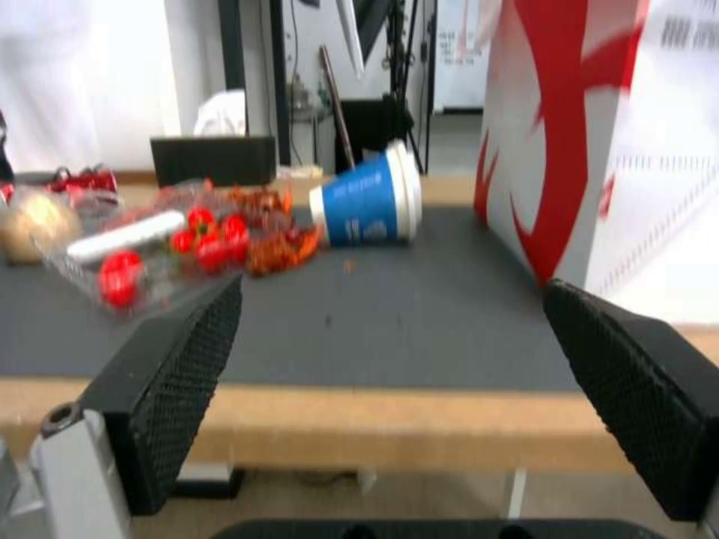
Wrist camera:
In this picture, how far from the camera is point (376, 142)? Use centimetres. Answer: Around 271.3 centimetres.
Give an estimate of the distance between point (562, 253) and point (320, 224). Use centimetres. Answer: Around 24.8 centimetres, point to point.
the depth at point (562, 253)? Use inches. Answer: That's 11.8 inches.
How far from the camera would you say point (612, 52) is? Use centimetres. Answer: Depth: 24.2 centimetres.
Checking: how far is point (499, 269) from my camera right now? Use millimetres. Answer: 378 millimetres from the camera.
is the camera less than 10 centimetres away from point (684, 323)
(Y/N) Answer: N.
